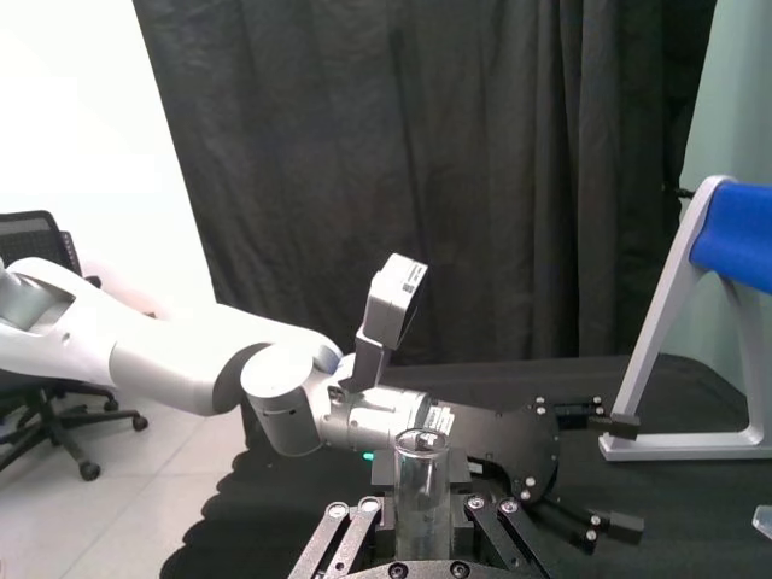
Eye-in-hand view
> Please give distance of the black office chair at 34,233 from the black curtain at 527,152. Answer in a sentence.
The real-world distance between the black office chair at 34,233 and the black curtain at 527,152 is approximately 79.6 inches.
